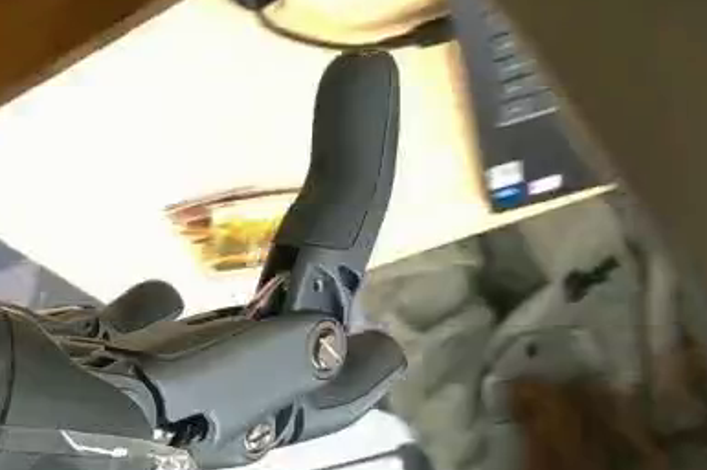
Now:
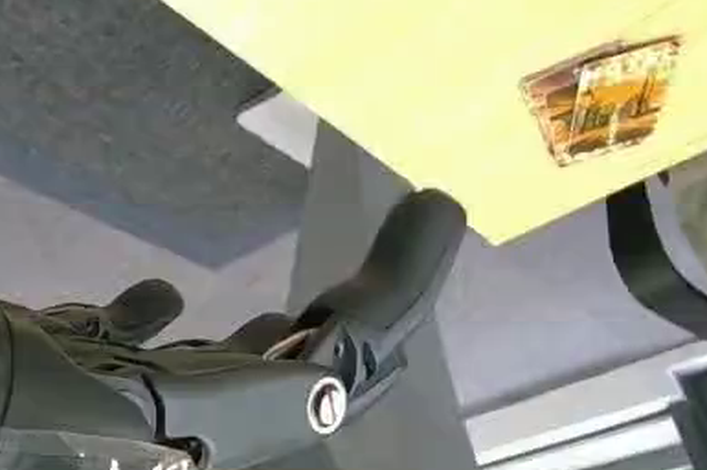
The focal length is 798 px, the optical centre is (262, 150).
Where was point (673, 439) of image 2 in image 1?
out of view
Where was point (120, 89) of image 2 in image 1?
out of view
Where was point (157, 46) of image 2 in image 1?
out of view
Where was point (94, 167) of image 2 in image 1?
out of view
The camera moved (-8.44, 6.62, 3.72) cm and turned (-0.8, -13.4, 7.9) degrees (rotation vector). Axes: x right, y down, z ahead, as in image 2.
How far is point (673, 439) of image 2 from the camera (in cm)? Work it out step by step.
In image 1: out of view, so can't triangulate
Estimated depth: about 344.4 cm
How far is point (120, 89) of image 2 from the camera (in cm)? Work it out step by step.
In image 1: out of view, so can't triangulate
Estimated depth: about 156.5 cm
